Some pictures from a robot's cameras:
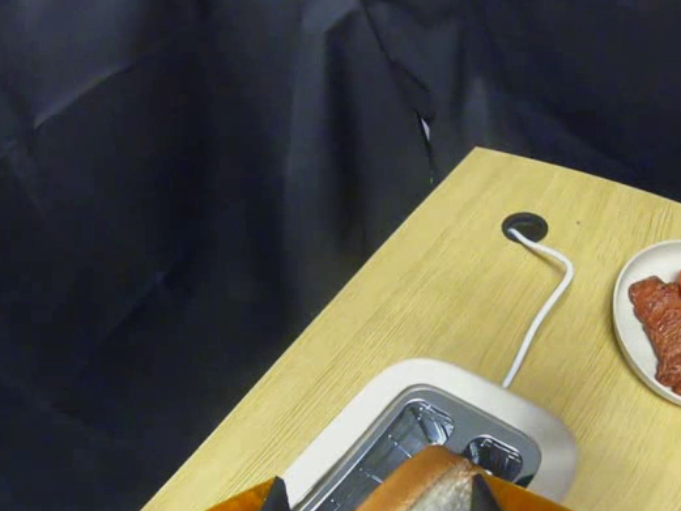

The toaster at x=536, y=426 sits 6.8 inches from the camera.
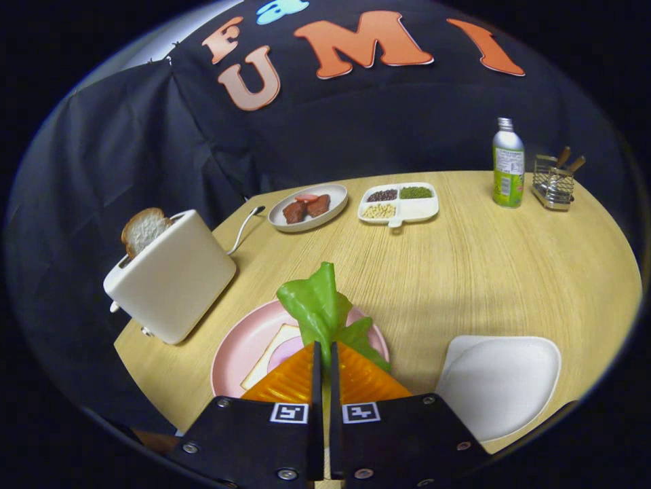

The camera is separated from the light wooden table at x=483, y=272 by 9.0 inches.
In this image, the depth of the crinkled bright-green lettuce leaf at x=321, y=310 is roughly 5.9 inches.
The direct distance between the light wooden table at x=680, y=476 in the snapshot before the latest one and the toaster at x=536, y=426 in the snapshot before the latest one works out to 8.6 inches.
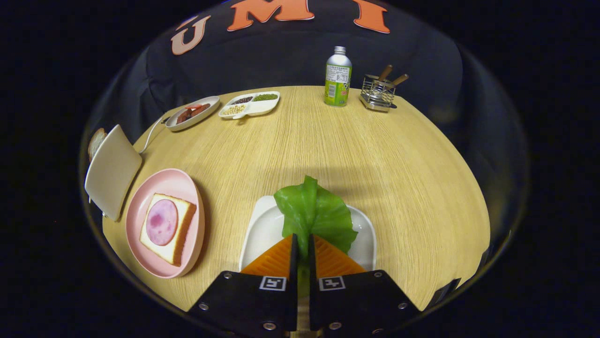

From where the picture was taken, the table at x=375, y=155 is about 9.4 inches away.
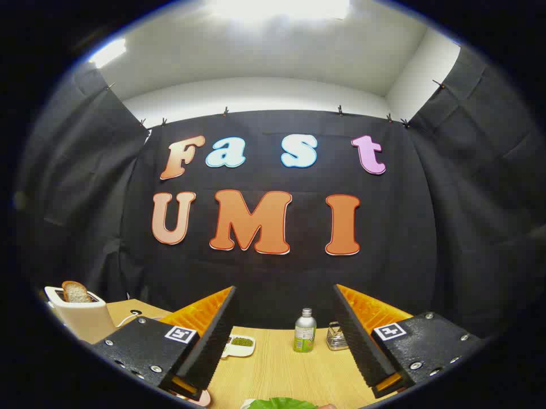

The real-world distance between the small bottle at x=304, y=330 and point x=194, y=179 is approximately 37.0 inches.
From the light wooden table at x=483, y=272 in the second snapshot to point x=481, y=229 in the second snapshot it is 3.9 inches.
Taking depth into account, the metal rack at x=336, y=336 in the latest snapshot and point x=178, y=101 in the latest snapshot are 87.0 inches apart.
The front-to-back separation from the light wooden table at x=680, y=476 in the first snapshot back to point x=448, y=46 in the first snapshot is 20.1 inches.
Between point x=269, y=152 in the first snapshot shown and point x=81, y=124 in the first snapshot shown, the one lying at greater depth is point x=269, y=152 in the first snapshot shown.
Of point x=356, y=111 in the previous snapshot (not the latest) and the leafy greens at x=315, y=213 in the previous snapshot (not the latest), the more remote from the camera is point x=356, y=111 in the previous snapshot (not the latest).
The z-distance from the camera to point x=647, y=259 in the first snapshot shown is 14.3 inches.
